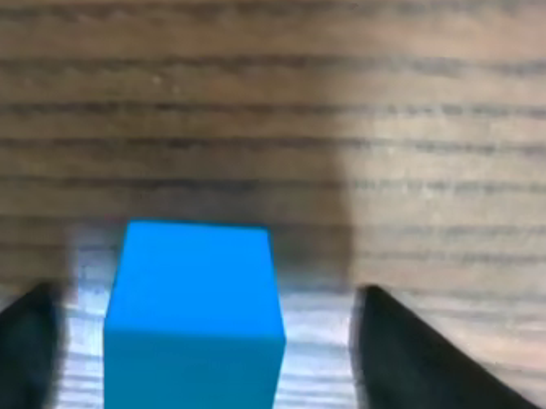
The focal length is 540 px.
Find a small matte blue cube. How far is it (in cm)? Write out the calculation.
Location: (193, 326)
Opposite edges: (105, 328), (282, 328)
Size in pixels = 282 - 105 = 177 px
True size ~ 2.6 cm
Depth = focal length * true size / size in pixels = 540 * 2.6 / 177 = 7.9 cm
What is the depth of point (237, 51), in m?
0.089
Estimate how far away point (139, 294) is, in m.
0.084
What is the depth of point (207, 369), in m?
0.078
